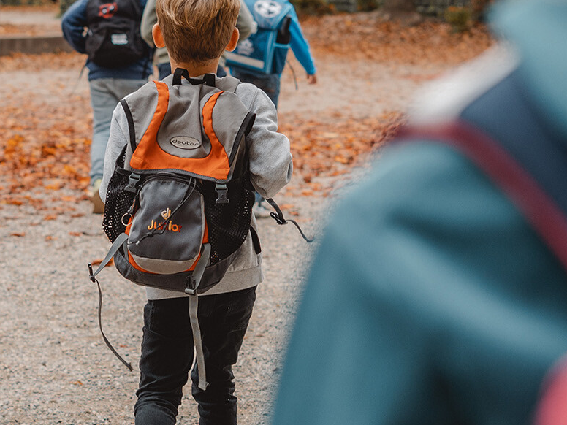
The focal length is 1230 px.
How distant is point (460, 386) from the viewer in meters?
0.69

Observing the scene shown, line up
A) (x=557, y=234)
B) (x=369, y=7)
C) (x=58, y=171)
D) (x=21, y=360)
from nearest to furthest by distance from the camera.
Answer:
(x=557, y=234)
(x=21, y=360)
(x=58, y=171)
(x=369, y=7)

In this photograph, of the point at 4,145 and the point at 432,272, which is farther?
the point at 4,145

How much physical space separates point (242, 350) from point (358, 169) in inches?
174

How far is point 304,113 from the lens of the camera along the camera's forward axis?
47.4 ft

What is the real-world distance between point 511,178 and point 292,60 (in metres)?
21.3

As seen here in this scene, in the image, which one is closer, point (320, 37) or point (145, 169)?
point (145, 169)

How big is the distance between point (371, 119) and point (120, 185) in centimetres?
1097

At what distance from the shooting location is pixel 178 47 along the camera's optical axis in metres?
3.79

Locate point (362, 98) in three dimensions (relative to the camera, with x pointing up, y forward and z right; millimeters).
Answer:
(1501, 16395, 1042)

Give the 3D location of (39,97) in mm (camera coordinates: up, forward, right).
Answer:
(1473, 15606, -3125)

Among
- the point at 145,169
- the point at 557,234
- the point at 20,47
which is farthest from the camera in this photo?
the point at 20,47

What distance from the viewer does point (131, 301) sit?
6.54m

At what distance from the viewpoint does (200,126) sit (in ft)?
11.7

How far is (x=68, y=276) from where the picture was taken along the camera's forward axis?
23.2ft

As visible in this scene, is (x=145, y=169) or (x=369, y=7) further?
(x=369, y=7)

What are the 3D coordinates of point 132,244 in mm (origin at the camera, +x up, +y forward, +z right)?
(-93, 3502, -431)

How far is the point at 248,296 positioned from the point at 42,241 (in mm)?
4327

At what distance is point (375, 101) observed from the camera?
16.3 meters

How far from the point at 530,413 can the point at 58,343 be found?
17.5 feet

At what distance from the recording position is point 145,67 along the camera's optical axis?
819 centimetres

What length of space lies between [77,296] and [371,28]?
1988 centimetres

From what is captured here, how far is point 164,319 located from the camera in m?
3.77
